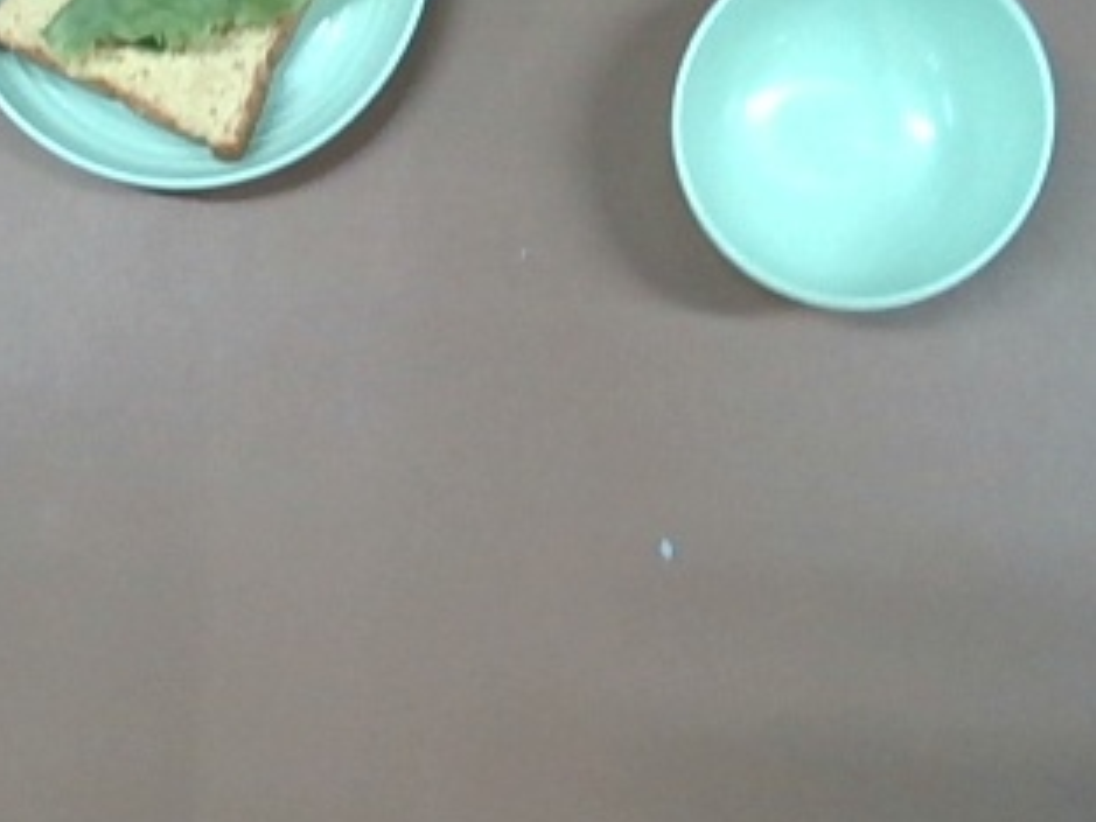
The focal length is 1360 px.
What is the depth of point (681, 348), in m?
0.548
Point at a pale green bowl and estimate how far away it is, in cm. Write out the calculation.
Position in the image: (863, 96)
Endpoints: (674, 120), (1052, 120)
Size in the image = 1052 - 674 = 378 px
Physical size ≈ 13.5 cm
Depth = focal length × physical size / size in the image = 1360 × 13.5 / 378 = 48.6 cm
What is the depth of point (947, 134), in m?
0.518
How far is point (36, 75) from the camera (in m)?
0.556
